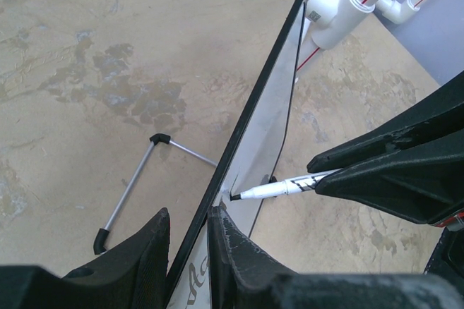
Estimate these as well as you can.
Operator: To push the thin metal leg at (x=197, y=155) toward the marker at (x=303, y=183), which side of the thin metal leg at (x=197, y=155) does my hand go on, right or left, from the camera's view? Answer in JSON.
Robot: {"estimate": "left"}
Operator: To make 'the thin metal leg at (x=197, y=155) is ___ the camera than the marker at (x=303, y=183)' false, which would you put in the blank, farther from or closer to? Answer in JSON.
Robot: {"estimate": "closer to"}
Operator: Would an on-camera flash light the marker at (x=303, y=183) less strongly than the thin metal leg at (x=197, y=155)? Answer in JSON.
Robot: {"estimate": "no"}
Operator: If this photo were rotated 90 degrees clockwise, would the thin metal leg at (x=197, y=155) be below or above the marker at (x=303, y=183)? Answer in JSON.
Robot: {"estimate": "above"}
